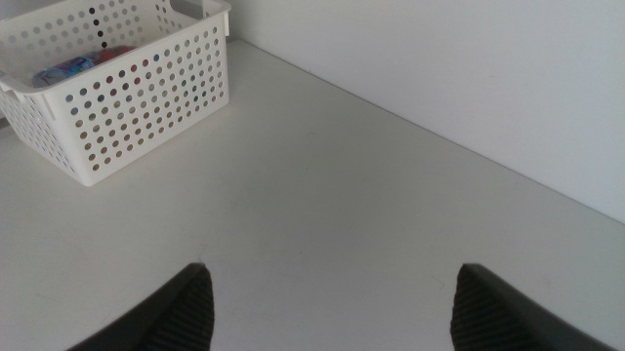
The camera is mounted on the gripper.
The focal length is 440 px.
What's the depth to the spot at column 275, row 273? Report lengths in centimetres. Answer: 45.8 centimetres
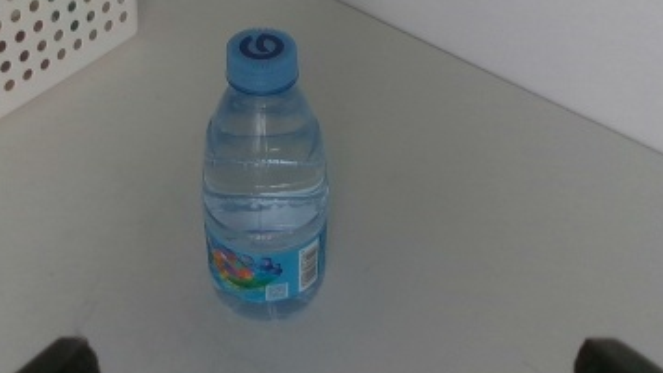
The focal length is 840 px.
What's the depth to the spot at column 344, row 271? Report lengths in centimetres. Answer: 50.4 centimetres
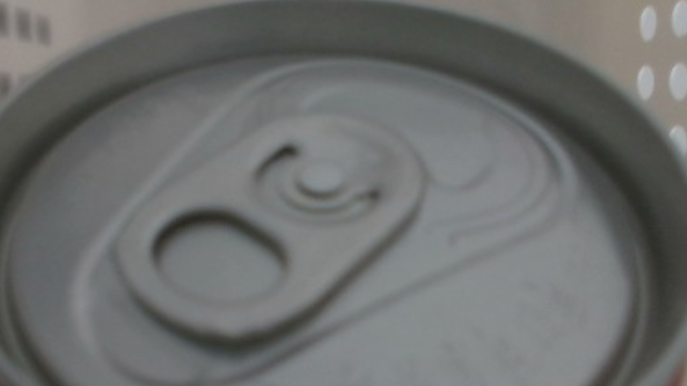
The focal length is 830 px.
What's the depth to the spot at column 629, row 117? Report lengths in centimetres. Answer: 18.4 centimetres
